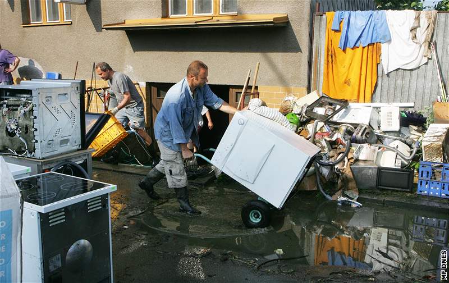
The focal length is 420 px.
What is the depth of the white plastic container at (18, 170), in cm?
347.9
